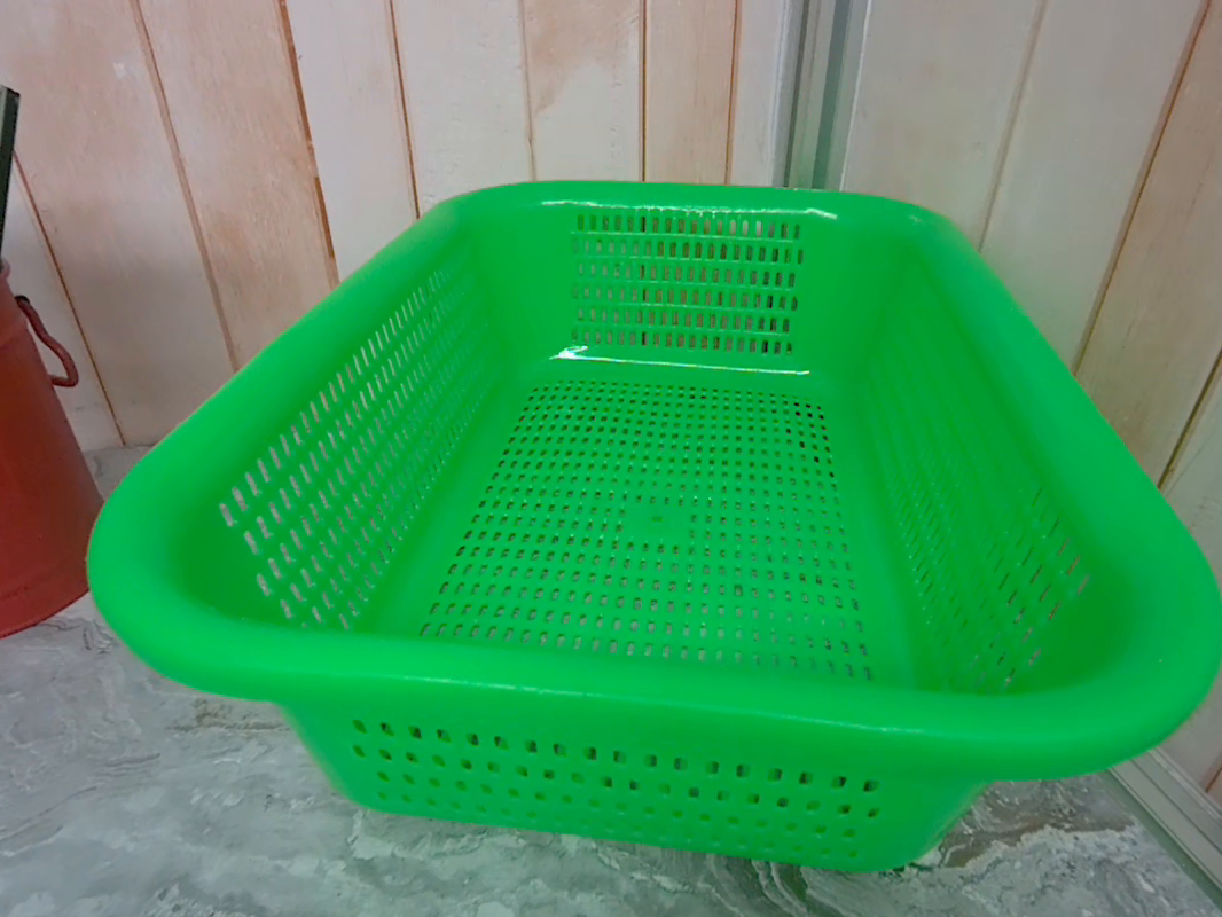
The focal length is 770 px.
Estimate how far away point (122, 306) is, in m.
0.423
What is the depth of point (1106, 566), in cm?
18.2
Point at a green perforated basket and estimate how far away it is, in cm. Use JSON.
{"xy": [668, 528], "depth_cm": 34.8}
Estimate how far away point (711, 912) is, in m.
0.216
